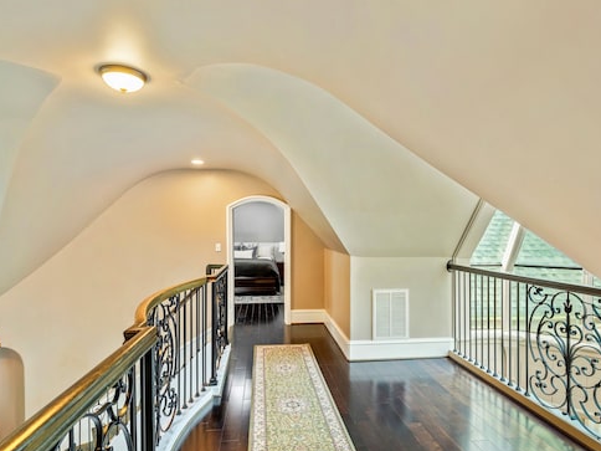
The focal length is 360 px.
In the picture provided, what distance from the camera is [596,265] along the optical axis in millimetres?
1599

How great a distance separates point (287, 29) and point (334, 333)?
4119mm

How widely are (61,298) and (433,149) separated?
542cm

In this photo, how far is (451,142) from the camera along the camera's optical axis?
1650mm

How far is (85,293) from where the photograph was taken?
5.21 metres

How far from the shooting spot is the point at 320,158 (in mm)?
3060

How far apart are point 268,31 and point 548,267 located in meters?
4.11

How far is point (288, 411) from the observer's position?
9.13 ft

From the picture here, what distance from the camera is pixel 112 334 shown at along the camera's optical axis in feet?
17.3

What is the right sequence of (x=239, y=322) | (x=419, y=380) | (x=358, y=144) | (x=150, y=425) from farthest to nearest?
(x=239, y=322), (x=419, y=380), (x=358, y=144), (x=150, y=425)

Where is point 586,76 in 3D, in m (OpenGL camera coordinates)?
(0.74, 0.38, -0.97)

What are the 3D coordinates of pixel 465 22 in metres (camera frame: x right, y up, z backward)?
(0.47, 0.58, -1.08)

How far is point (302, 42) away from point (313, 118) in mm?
1141

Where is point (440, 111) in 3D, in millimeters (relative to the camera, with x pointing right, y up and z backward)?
(564, 462, -1496)

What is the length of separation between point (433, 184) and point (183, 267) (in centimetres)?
389

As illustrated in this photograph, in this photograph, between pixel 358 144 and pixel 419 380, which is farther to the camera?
pixel 419 380

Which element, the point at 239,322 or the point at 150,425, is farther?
the point at 239,322

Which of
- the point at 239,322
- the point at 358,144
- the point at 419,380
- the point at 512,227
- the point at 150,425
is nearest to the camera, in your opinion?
the point at 150,425

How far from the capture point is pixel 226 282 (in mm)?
4746

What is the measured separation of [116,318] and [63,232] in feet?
4.92

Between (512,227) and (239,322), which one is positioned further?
(239,322)

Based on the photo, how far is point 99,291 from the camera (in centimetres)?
528

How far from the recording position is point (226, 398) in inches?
120
